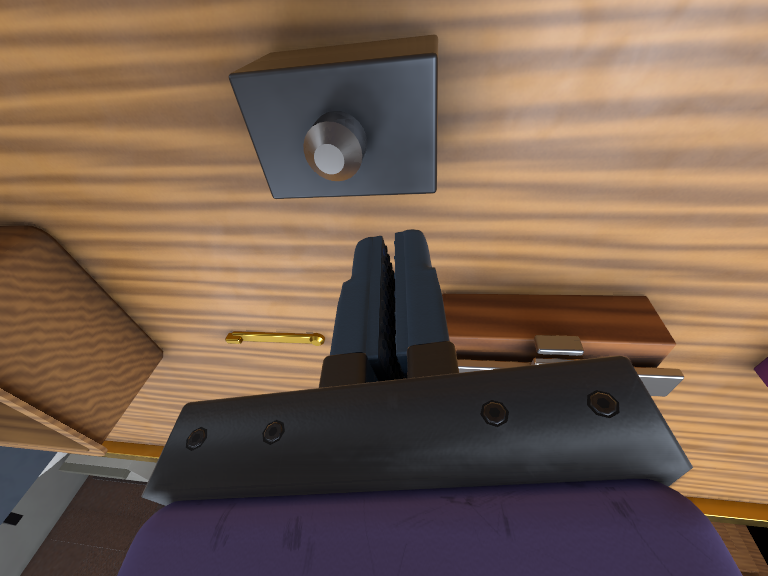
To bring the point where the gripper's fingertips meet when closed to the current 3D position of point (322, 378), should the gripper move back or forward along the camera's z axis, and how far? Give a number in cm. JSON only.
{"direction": "back", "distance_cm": 5.2}

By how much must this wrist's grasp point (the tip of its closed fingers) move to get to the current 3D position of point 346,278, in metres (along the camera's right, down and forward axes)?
(-0.039, -0.002, 0.156)

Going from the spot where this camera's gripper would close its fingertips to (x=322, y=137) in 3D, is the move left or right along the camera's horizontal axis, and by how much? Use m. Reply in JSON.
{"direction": "left", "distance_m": 0.031}

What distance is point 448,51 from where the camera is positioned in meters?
0.17

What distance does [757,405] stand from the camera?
0.34 metres

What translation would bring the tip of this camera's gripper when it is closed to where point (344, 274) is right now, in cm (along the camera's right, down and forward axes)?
(-4.0, -0.5, 15.3)

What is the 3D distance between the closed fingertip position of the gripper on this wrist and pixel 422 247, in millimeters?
25

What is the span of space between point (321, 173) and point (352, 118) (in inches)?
1.07

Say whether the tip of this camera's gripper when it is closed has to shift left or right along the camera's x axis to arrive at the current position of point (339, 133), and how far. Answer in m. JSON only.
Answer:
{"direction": "left", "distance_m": 0.024}

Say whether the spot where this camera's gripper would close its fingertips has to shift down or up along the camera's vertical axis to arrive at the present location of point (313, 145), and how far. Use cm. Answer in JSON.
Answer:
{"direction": "up", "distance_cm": 5.3}

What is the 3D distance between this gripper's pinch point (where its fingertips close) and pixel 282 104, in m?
0.09

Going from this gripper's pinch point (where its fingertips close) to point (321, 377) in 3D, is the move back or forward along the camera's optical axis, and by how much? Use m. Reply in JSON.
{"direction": "back", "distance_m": 0.052}

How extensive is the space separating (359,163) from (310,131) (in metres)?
0.02

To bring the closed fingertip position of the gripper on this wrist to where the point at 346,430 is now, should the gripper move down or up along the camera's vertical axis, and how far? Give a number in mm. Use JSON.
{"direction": "down", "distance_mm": 34}

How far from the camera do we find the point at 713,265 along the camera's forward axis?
23.5 cm

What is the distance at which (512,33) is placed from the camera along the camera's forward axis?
0.16 meters

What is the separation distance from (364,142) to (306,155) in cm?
2.6

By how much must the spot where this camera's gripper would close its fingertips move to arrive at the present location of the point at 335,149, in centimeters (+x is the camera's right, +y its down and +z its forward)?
(-2.6, -5.0, 0.4)

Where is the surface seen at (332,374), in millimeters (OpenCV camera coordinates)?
(-12, 21, 79)

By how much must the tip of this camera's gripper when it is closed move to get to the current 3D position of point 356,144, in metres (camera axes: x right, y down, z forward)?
(-0.018, -0.054, 0.008)
